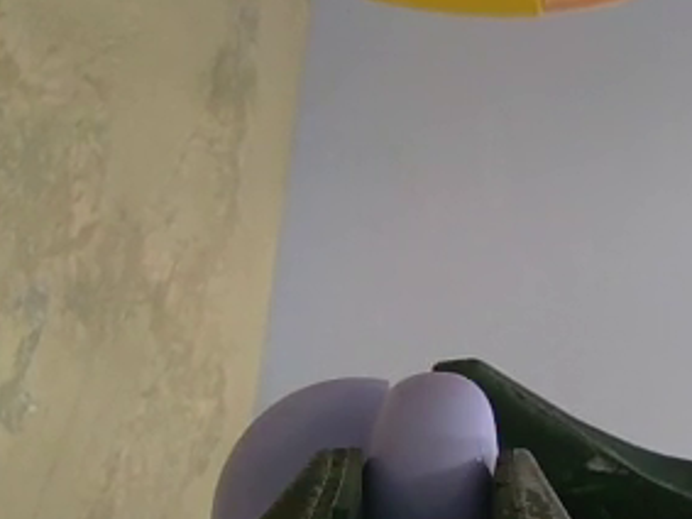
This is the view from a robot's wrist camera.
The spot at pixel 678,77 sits 692 millimetres from the camera.
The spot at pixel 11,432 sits 383 millimetres from the camera.
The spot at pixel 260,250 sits 684 millimetres from the camera.
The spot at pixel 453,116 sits 721 millimetres from the camera.
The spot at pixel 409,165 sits 727 millimetres from the camera.
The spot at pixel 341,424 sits 164 millimetres from the camera.
